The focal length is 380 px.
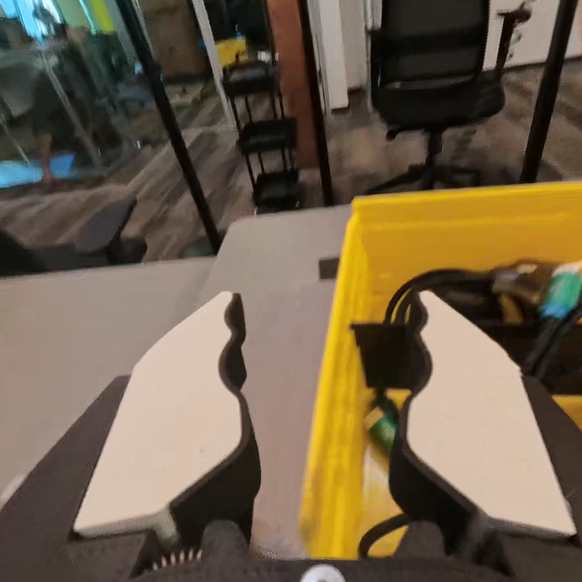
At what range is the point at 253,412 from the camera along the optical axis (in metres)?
0.310

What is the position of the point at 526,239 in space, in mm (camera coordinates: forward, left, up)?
(324, -211, 43)

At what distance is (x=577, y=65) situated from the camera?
367.4cm

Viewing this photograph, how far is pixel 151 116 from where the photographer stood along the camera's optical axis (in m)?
4.814

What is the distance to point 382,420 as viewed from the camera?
256 millimetres

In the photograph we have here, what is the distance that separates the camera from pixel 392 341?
25.2 cm

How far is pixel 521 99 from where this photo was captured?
10.552 feet

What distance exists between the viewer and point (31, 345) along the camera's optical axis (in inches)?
21.31

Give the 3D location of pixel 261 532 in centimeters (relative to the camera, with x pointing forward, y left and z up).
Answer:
(23.2, 1.8, -15.7)

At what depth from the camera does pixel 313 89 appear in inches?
69.84

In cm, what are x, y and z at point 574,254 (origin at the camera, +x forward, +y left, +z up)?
(31.9, -25.4, 3.1)

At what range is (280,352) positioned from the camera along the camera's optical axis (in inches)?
14.18
